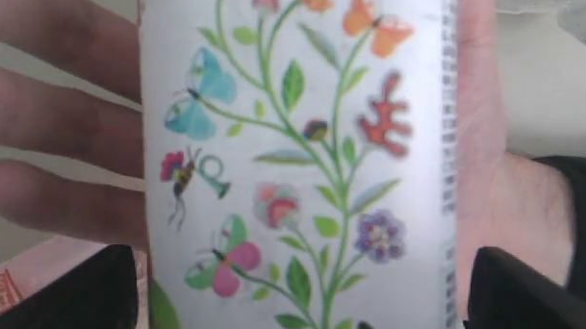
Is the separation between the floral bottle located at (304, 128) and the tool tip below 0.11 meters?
Yep
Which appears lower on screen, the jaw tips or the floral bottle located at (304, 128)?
The jaw tips
